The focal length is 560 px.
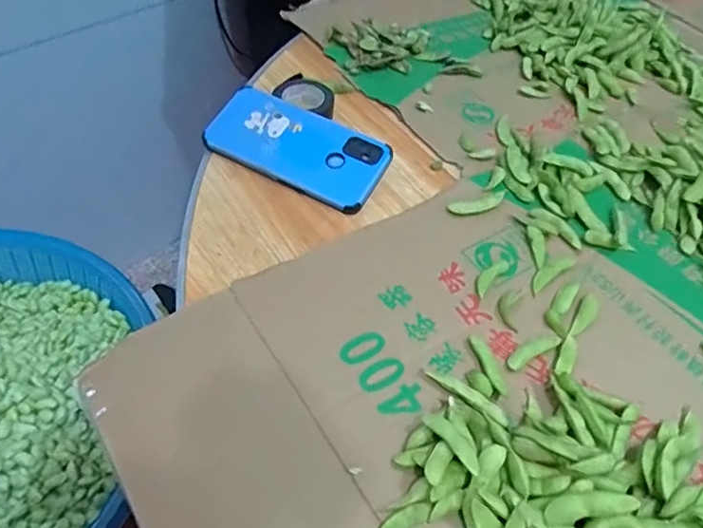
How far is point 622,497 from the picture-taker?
0.319 metres

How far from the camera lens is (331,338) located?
1.300 feet

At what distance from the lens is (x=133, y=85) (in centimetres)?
105.0

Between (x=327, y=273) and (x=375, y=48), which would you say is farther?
(x=375, y=48)

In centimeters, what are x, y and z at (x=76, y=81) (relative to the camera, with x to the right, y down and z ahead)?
(-45.8, -30.4, 93.1)

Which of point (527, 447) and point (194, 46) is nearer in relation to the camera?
point (527, 447)

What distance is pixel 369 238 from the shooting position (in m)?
0.465

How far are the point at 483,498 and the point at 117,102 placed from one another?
0.982m

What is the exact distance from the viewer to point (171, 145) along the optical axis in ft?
3.972

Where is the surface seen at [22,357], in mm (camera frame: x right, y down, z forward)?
(-284, 81, 483)

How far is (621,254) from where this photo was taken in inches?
18.68

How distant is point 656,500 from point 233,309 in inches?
11.47

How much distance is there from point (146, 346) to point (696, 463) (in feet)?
1.204

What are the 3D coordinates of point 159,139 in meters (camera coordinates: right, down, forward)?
(-0.403, -0.262, 1.177)

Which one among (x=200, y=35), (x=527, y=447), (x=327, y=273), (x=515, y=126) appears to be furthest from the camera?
(x=200, y=35)

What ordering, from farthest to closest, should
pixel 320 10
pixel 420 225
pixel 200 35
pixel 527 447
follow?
pixel 200 35 > pixel 320 10 > pixel 420 225 > pixel 527 447

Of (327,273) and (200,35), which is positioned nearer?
(327,273)

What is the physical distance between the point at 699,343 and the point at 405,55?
1.336 ft

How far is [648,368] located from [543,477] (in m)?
0.133

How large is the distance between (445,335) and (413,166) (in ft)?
0.617

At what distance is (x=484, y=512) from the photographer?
32.0cm

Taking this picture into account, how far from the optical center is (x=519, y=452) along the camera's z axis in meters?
0.340

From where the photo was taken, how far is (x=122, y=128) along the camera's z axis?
109.2 cm
